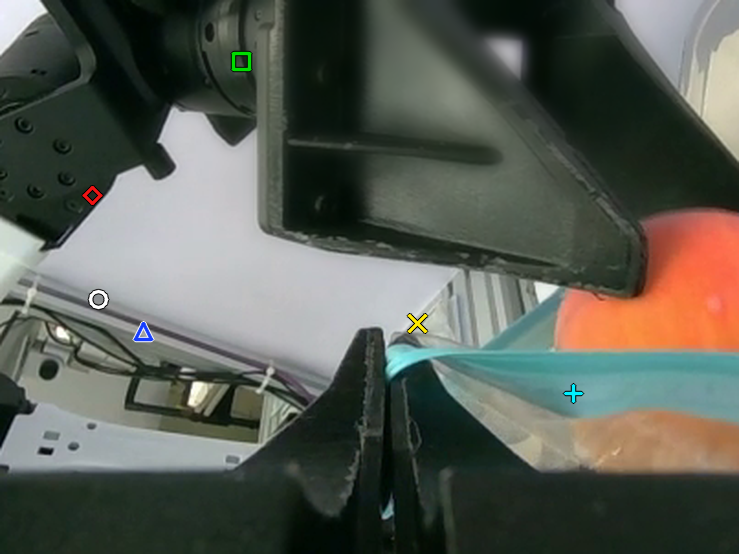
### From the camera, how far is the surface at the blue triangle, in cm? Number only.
78.8

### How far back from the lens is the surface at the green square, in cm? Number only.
21.8

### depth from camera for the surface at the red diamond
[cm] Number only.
26.6

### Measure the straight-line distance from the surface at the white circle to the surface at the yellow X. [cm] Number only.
34.5

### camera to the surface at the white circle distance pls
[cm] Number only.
78.1

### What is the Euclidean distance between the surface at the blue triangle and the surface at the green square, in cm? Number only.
61.8

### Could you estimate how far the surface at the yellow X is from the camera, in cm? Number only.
79.4

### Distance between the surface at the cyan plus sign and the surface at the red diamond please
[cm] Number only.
20.6

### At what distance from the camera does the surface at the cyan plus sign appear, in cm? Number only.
12.0

